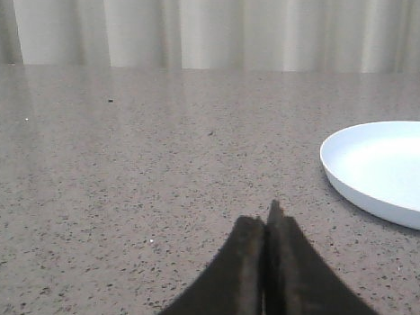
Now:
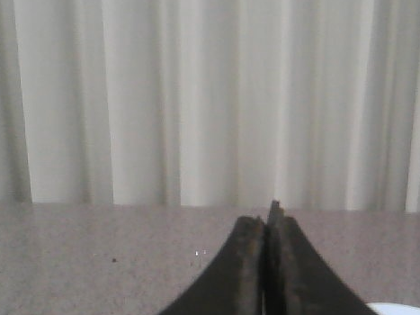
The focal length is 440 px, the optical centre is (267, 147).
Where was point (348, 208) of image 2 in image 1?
[364, 68]
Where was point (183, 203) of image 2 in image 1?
[184, 66]
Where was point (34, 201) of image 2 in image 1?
[25, 63]
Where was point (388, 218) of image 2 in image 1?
[407, 77]
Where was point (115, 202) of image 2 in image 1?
[112, 64]
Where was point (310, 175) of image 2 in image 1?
[323, 35]
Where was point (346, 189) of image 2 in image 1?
[362, 49]
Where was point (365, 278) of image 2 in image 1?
[385, 116]
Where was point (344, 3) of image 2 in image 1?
out of view
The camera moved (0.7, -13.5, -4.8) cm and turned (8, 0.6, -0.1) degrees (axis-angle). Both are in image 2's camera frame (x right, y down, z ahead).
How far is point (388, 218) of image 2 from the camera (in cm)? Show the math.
Same point in image 1: (407, 77)
Lens distortion: small
Corrected for the turn = (407, 77) rotated by (-8, -0.6, 0.1) degrees = (400, 139)
Shift in y = 139 - 218 = -79 px
Pixels from centre = 139 - 147 = -8 px
Depth = (focal length · move down - pixels from centre · move ahead) / shift = (440 · (-13.5) - (-8) · (-4.8)) / (-79) = (-5940 - 38.4) / (-79) = -5978.4 / (-79) = 75.7 cm
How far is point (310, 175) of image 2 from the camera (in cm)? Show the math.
Same point in image 1: (323, 35)
Lens distortion: small
Corrected for the turn = (323, 35) rotated by (-8, -0.6, 0.1) degrees = (317, 99)
Shift in y = 99 - 175 = -76 px
Pixels from centre = 99 - 147 = -48 px
Depth = (focal length · move down - pixels from centre · move ahead) / shift = (440 · (-13.5) - (-48) · (-4.8)) / (-76) = (-5940 - 230.4) / (-76) = -6170.4 / (-76) = 81.2 cm
